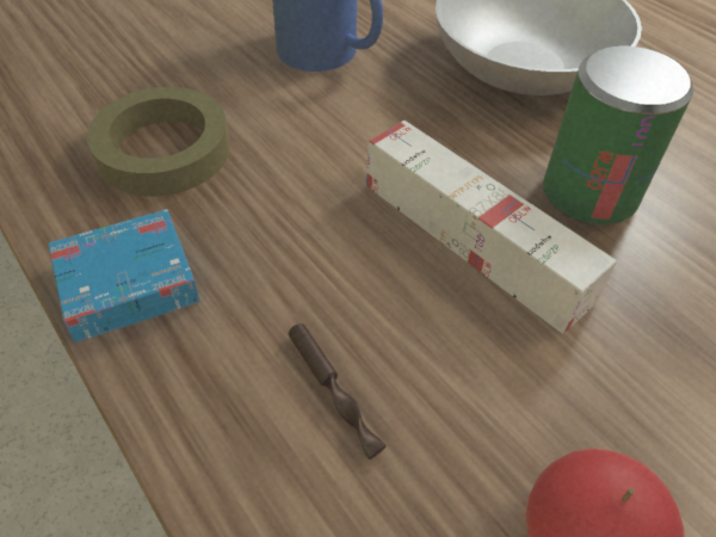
Tell me the distance from the camera to the can at pixel [615, 133].
=> about 43.7 centimetres
From where this photo was taken, how far away is the point at [646, 470]?
=> about 31.9 centimetres
Is the separation between the point at [642, 512] and the camera under 10 centimetres? (Y/N)
=> N
Are the camera and the box at pixel [488, 226] separated by more than 70 centimetres? (Y/N)
=> N
How far would I have to move to get from the point at [642, 512] to the can at pixel [615, 133] in a straight line?
=> about 24.4 centimetres
What's the distance from my viewpoint to the point at [557, 28]?
=> about 65.9 centimetres
